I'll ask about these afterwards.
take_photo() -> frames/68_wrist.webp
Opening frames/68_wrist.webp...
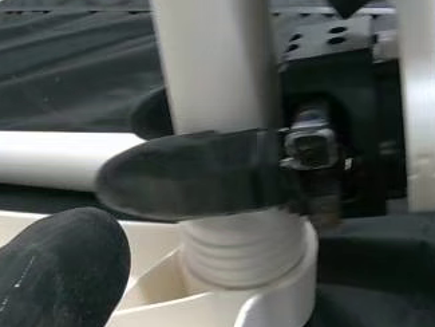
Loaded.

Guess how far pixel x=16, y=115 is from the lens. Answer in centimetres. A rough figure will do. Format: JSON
{"result_cm": 40}
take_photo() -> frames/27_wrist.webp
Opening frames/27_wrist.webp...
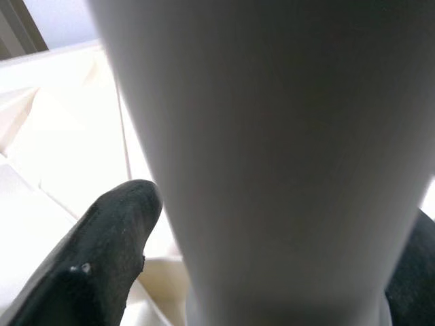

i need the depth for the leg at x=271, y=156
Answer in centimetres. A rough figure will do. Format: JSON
{"result_cm": 5}
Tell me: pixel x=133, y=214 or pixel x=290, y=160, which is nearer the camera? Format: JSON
{"result": "pixel x=290, y=160"}
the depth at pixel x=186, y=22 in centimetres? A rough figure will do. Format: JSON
{"result_cm": 4}
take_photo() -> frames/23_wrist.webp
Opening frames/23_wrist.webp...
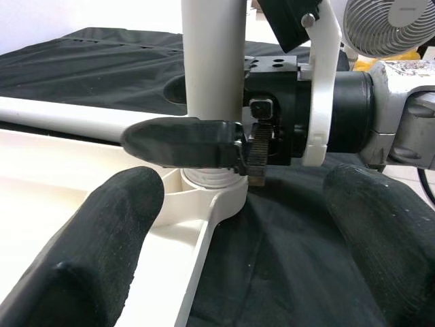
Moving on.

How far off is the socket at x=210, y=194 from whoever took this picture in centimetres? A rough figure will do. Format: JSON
{"result_cm": 19}
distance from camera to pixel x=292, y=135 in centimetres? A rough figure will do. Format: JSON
{"result_cm": 14}
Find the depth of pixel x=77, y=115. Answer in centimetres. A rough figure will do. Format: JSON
{"result_cm": 28}
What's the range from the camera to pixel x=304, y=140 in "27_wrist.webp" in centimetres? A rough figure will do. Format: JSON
{"result_cm": 4}
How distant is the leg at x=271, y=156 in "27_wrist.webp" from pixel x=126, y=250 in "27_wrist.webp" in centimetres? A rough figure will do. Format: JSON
{"result_cm": 5}
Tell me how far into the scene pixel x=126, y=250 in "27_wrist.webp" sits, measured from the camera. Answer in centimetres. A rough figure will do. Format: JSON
{"result_cm": 7}
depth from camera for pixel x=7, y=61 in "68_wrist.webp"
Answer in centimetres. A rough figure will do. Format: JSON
{"result_cm": 50}
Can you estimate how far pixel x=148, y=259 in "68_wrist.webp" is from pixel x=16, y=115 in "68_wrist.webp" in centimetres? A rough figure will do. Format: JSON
{"result_cm": 21}
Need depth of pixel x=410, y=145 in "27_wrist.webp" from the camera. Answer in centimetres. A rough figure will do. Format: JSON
{"result_cm": 5}
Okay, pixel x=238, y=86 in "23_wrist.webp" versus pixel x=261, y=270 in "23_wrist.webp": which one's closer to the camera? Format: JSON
{"result": "pixel x=238, y=86 in \"23_wrist.webp\""}
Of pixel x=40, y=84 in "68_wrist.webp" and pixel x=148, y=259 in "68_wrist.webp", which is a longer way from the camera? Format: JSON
{"result": "pixel x=40, y=84 in \"68_wrist.webp\""}
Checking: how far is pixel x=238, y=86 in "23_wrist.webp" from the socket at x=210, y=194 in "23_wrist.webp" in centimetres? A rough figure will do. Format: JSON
{"result_cm": 8}
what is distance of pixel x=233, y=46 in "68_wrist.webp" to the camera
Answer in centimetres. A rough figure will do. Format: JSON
{"result_cm": 17}
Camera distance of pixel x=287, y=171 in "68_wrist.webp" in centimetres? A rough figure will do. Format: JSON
{"result_cm": 16}
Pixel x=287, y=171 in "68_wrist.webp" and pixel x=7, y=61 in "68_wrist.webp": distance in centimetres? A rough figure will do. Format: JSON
{"result_cm": 41}
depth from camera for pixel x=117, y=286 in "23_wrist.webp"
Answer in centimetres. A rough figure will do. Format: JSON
{"result_cm": 6}
